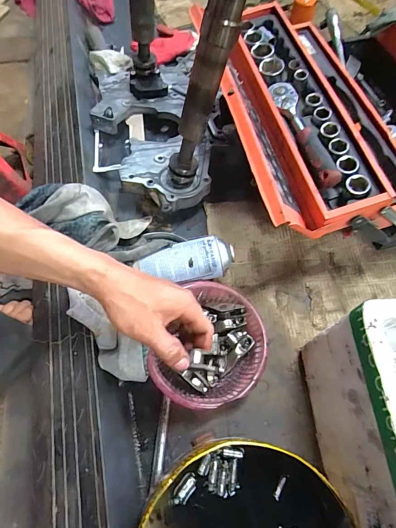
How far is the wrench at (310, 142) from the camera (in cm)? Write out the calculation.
Edge pixels: (276, 83), (333, 187)
Physical span parallel to the image plane ≈ 18.3 cm
Apparent span = √((333 − 276)² + (187 − 83)²) = 119 px
Focal length ≈ 340 px
Depth = focal length × physical span / apparent span = 340 × 18.3 / 119 = 52.3 cm
